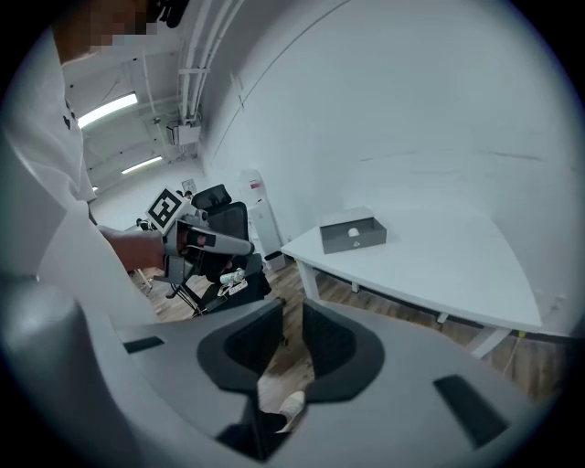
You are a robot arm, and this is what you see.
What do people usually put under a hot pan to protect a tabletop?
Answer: A trivet
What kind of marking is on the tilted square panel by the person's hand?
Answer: A black-and-white square marker code
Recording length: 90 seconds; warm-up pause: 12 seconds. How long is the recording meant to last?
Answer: 90 seconds
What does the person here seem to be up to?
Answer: Someone seems to be operating hand-held grippers near a white table.
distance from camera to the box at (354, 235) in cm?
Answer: about 44.1 cm
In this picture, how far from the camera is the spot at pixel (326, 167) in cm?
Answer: about 86.7 cm
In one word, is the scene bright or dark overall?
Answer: Bright
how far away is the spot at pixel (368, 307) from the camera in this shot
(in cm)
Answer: about 91.5 cm
